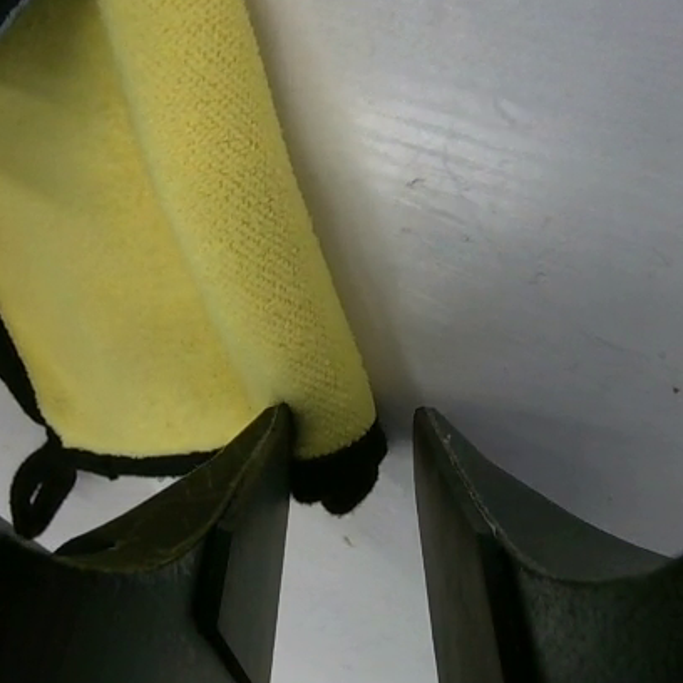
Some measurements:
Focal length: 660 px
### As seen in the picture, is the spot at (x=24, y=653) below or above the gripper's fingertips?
below

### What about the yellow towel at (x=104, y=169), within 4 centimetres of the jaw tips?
no

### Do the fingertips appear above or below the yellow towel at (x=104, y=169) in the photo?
below

